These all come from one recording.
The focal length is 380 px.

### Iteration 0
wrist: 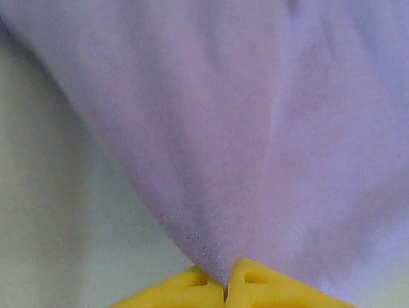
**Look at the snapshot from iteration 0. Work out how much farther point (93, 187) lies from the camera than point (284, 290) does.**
Roughly 0.246 meters

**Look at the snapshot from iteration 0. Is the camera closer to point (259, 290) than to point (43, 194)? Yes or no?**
Yes


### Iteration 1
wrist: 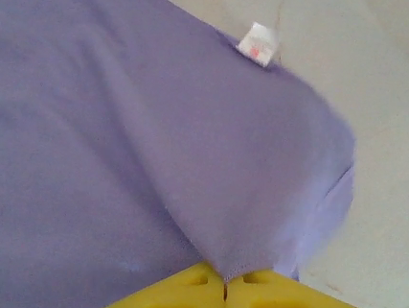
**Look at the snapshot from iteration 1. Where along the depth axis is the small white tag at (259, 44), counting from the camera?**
Roughly 0.337 meters


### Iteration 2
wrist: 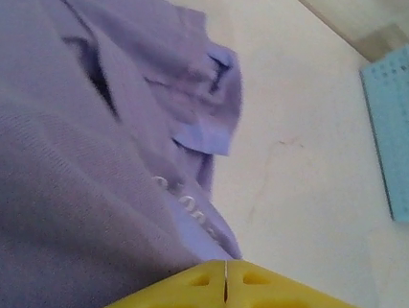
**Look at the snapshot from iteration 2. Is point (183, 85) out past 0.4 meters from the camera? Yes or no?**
No

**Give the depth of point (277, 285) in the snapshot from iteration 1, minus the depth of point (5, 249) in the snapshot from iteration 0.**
-0.196 meters

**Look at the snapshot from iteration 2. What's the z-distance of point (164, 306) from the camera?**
Roughly 0.074 meters

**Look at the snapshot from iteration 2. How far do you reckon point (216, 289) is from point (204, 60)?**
Roughly 0.221 meters

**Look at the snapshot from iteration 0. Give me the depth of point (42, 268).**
Roughly 0.277 meters

